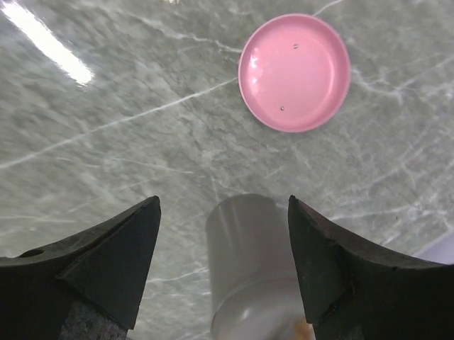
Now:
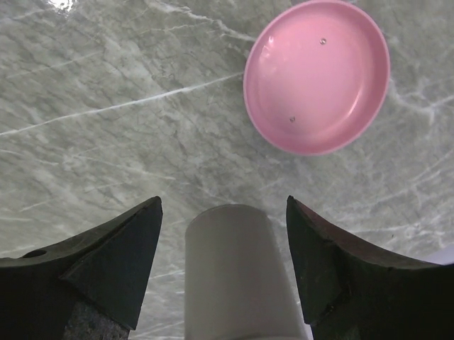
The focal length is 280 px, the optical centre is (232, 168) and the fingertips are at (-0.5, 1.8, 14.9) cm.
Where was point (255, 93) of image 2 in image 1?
[249, 90]
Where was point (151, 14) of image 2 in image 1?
[167, 41]
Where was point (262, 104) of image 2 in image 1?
[257, 99]
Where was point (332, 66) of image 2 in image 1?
[306, 64]
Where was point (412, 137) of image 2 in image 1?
[388, 118]
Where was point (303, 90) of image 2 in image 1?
[286, 85]
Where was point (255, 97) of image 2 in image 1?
[249, 93]
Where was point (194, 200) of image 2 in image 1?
[211, 192]
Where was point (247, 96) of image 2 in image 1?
[243, 92]
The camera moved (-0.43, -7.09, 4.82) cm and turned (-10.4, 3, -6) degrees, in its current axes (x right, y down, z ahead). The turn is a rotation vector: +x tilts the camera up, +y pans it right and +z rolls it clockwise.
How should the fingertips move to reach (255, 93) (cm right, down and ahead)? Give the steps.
Match in image 1: (249, 90)
Lens distortion: small
With the camera's turn undone = (249, 90) rotated by (10.4, -3, 6) degrees = (246, 34)
Shift in y = 34 − 93 = -59 px
Pixels from centre = 34 − 168 = -134 px
Depth = (focal length × move down − pixels from centre × move ahead) ÷ shift = (280 × (-7.09) − (-134) × 4.82) ÷ (-59) = (-1985.2 − (-645.88)) ÷ (-59) = -1339.32 ÷ (-59) = 22.7 cm
Right of the camera = (x − centre x) × depth ÷ focal length = (255 − 232) × 22.7 ÷ 280 = 1.9 cm
Down from the camera = (y − centre y) × depth ÷ focal length = (93 − 168) × 22.7 ÷ 280 = -6.1 cm
From the fingertips = (right, down, depth) − fingertips = (1.9, -6.1, 22.7) − (-0.5, 1.8, 14.9) = (2.4, -7.9, 7.8) cm
Is that point where the fingertips would close? no
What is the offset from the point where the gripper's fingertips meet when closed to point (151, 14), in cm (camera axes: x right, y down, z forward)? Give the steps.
Match in image 1: (167, 41)
Lens distortion: small
With the camera's turn undone = (167, 41) rotated by (10.4, -3, 6) degrees = (161, -37)
Shift in y = -37 − 14 = -51 px
Pixels from centre = -37 − 168 = -205 px
Depth = (focal length × move down − pixels from centre × move ahead) ÷ shift = (280 × (-7.09) − (-205) × 4.82) ÷ (-51) = (-1985.2 − (-988.1)) ÷ (-51) = -997.1 ÷ (-51) = 19.6 cm
Right of the camera = (x − centre x) × depth ÷ focal length = (151 − 232) × 19.6 ÷ 280 = -5.7 cm
Down from the camera = (y − centre y) × depth ÷ focal length = (14 − 168) × 19.6 ÷ 280 = -10.8 cm
From the fingertips = (right, down, depth) − fingertips = (-5.7, -10.8, 19.6) − (-0.5, 1.8, 14.9) = (-5.2, -12.6, 4.7) cm
Is that point where the fingertips would close? no
